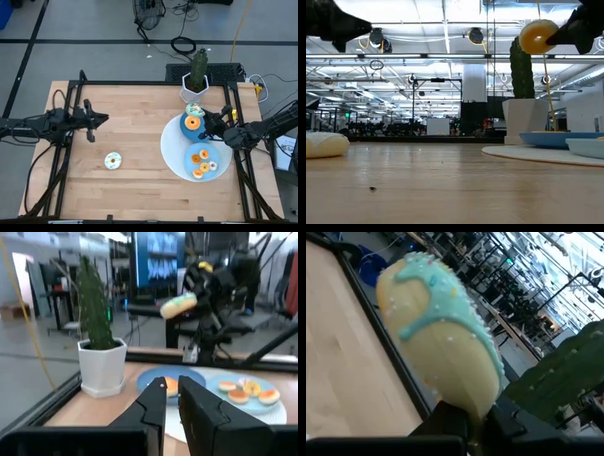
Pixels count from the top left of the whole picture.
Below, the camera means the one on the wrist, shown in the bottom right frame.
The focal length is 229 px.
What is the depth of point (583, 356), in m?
0.259
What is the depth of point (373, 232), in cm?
353.2
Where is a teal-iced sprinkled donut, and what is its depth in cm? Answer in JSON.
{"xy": [439, 338], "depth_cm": 7.1}
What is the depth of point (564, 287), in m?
3.815
